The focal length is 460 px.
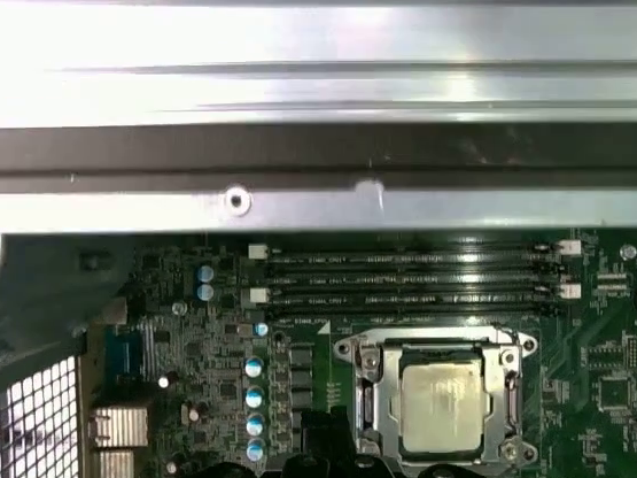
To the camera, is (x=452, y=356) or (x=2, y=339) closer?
(x=2, y=339)

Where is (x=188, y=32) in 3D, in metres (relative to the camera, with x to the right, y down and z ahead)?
(-0.071, -0.113, 0.248)

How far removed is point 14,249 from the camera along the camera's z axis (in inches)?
3.44

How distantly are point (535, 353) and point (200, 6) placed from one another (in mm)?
255

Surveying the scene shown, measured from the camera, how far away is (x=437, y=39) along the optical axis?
0.841 feet

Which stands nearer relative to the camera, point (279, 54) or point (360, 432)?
point (360, 432)

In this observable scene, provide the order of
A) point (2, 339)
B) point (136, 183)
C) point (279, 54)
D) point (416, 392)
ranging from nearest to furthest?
point (136, 183) < point (2, 339) < point (416, 392) < point (279, 54)

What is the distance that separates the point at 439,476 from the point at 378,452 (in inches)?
5.02

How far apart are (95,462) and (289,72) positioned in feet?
0.71

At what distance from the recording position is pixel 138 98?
0.25m

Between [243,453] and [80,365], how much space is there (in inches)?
3.58

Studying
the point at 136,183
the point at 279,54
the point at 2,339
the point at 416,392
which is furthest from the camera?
the point at 279,54

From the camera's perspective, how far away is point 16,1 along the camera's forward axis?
241mm

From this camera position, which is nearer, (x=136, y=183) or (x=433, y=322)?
(x=136, y=183)

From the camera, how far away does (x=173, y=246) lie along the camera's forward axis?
224 millimetres

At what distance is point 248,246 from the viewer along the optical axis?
0.23m

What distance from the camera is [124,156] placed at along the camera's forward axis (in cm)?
7.7

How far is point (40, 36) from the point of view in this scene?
243 millimetres

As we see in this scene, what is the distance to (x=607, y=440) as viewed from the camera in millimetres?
235

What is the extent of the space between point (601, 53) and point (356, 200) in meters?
0.26

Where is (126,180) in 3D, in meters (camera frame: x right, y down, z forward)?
(-0.033, -0.010, 0.077)

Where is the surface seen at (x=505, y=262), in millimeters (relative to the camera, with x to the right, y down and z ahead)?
(93, 12, 231)

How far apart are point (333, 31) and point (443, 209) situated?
20.5 cm
